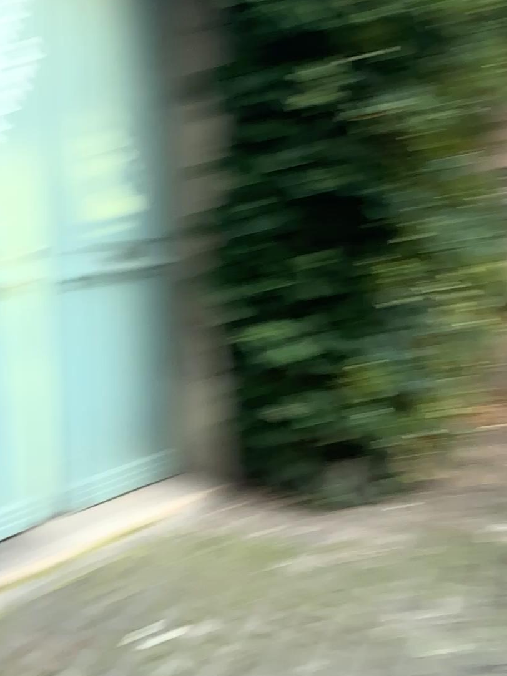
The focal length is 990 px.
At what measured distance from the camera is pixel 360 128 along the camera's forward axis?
3.69 m

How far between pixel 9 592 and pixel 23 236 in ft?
3.76

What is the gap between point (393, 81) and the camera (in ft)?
11.8

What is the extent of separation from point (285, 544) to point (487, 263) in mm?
1221

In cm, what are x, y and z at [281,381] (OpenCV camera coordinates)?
(11, 17, 396)

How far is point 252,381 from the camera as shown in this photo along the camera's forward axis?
388 cm

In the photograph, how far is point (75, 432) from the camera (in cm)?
349

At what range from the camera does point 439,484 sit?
4112 millimetres

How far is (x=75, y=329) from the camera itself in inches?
136

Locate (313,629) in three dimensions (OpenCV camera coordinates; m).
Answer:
(0.17, 0.81, 2.81)

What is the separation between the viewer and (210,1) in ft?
11.6

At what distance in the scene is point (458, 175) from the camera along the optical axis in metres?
3.63

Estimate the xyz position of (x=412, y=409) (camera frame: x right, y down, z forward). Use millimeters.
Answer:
(611, 274, 3847)

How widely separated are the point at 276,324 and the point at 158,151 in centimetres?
79

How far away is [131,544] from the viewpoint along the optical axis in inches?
132
